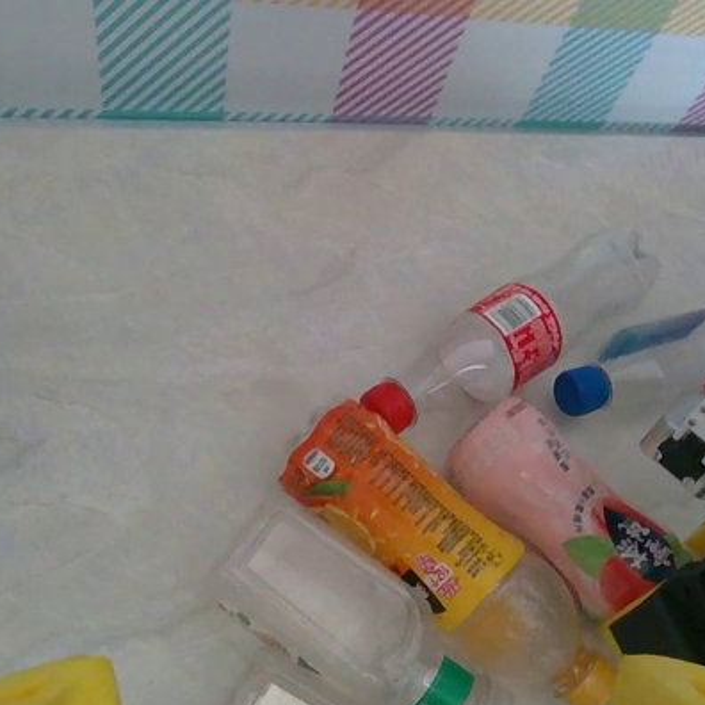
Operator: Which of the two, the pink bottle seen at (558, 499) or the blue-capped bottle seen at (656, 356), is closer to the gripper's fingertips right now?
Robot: the pink bottle
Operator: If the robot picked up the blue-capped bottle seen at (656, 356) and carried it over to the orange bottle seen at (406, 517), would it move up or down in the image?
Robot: down
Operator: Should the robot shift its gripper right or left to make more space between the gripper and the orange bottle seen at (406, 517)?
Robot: left
